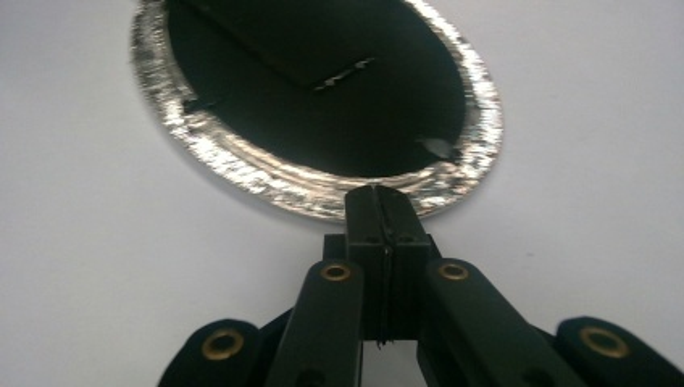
Is the gap between the camera and the spot at pixel (18, 157) smaller than 2 inches? Answer yes or no.
=> no
Give me the depth of the spot at pixel (586, 176). [inches] No need to be exact. Spell it out.
=> five inches
Guess how far the spot at pixel (168, 58) is from the lens. [inches] No need to be exact. Spell it out.
=> five inches
Say the depth of the spot at pixel (534, 250). [inches] No need to be exact. Spell it out.
=> four inches
Can you measure the spot at pixel (534, 250) to the spot at pixel (133, 218)? [inches] No need to be exact. Spell it out.
=> five inches
